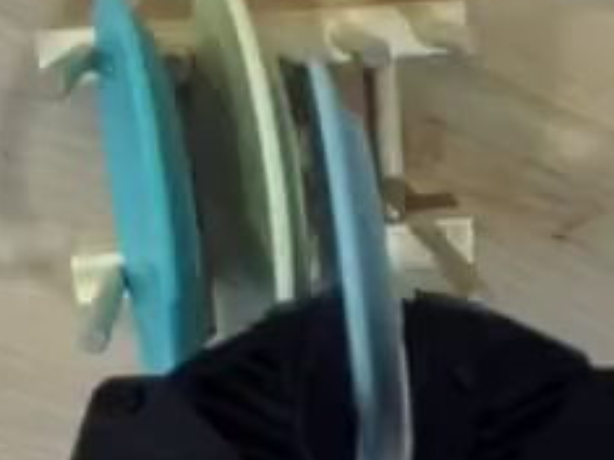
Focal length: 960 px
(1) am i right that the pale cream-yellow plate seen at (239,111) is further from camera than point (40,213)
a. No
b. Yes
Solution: a
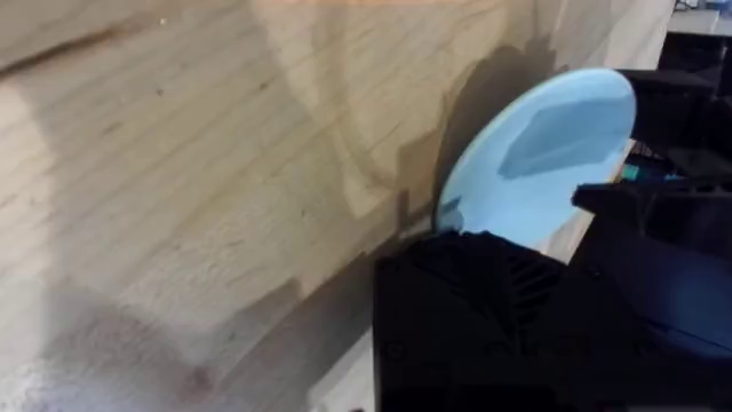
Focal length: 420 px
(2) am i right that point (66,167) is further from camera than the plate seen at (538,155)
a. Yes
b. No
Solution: b
